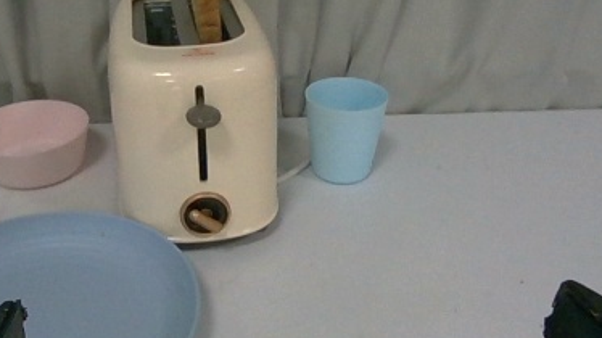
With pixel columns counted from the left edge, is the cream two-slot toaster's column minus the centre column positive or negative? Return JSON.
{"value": "negative"}
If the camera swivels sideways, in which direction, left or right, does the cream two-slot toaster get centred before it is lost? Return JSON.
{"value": "left"}
